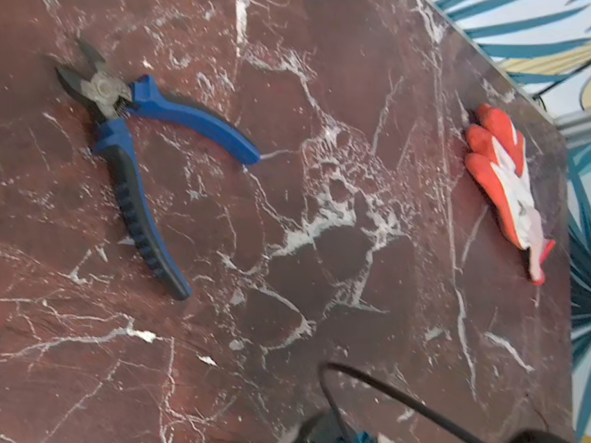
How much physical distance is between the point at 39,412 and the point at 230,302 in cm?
15.0

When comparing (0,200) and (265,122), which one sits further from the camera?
(265,122)

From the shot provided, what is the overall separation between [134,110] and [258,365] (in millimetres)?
186

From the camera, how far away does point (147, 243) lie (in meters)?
0.267

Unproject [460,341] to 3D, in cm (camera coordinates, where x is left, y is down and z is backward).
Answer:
(-16.3, 12.3, -56.0)

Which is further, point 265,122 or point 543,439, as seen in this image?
point 265,122

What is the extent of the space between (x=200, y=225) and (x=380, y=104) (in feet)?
0.856

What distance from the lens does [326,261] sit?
0.415 m

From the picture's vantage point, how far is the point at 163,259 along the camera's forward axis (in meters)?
0.270

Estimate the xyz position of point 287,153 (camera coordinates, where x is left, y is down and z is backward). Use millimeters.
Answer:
(11, -50, -400)

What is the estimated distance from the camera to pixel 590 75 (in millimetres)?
828

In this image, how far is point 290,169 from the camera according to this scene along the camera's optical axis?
40.0cm

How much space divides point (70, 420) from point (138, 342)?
0.060m

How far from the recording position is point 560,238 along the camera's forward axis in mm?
816

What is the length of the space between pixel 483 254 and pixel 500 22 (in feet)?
0.921

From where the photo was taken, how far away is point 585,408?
79.7 cm

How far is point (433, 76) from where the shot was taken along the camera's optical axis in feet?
1.980

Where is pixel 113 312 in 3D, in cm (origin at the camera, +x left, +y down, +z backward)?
(10.6, 5.0, -25.7)

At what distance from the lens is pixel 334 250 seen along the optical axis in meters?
0.426

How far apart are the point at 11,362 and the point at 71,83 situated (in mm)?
147

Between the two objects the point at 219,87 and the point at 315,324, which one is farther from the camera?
the point at 315,324

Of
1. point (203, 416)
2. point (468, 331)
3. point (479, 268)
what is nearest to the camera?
point (203, 416)

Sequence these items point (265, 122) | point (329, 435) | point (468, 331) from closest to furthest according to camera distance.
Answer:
1. point (329, 435)
2. point (265, 122)
3. point (468, 331)
